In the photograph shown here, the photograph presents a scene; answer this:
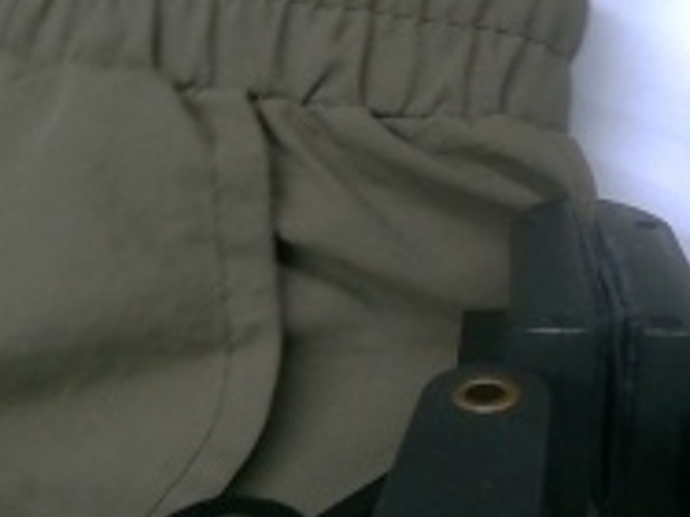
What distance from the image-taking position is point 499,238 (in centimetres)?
13.9

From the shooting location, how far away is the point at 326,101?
15.7cm

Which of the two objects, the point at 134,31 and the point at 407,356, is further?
the point at 134,31

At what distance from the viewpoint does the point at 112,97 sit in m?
0.168

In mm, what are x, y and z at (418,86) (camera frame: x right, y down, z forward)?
(14, -32, 148)

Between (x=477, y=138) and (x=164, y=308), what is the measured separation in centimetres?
6.0

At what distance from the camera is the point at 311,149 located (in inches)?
6.10

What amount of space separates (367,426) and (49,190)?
7.2 cm

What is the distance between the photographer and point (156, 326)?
0.144 m

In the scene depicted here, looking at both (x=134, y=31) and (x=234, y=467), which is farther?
(x=134, y=31)

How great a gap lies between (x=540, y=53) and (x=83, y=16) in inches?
3.64

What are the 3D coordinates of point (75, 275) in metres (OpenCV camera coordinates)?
(-0.043, 0.003, 0.145)

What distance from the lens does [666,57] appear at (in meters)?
0.135

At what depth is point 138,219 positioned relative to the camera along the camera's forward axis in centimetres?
15.1

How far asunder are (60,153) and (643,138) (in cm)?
10.6

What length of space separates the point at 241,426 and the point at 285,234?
0.035m

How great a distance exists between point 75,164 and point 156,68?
2.6cm

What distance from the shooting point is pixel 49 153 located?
163mm

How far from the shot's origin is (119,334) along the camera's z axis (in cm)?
14.3

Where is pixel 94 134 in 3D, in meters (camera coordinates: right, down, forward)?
(-0.045, -0.023, 0.162)
